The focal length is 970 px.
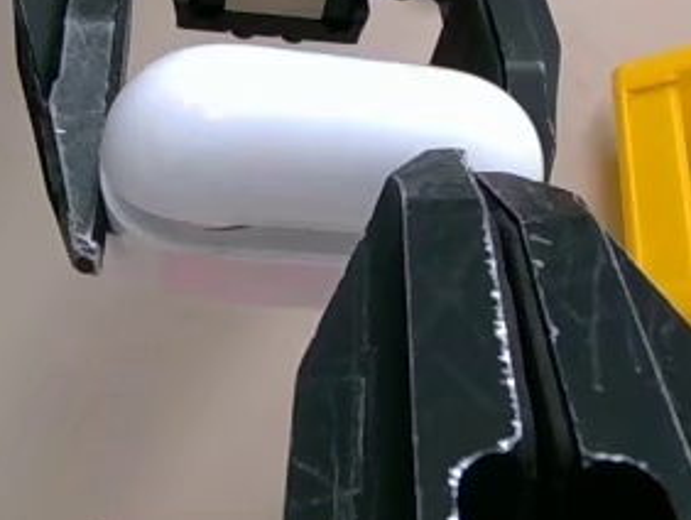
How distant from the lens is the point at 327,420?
0.209 feet

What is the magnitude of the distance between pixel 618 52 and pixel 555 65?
305 mm

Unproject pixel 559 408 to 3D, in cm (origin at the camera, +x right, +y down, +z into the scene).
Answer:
(1.4, 0.9, 6.2)

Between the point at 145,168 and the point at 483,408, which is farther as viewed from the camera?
the point at 145,168

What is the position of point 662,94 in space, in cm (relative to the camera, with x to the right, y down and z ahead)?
(12.5, -6.5, 37.0)

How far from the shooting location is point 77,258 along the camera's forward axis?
0.394ft

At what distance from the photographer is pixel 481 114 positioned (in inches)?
4.42

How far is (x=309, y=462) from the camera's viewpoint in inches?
2.45

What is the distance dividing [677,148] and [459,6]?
0.222 meters

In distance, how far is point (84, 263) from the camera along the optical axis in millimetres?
120

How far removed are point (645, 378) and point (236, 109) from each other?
0.060 meters

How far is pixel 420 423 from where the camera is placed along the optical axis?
0.196 feet

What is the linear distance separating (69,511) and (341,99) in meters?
0.211

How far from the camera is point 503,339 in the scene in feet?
0.212

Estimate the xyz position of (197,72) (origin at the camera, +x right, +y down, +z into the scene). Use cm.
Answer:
(-1.7, -2.1, 11.0)

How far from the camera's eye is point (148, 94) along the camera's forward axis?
110mm

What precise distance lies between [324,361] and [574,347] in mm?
17

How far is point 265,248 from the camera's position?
118mm

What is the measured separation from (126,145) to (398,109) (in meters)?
0.031

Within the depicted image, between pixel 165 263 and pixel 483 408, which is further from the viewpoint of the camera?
pixel 165 263
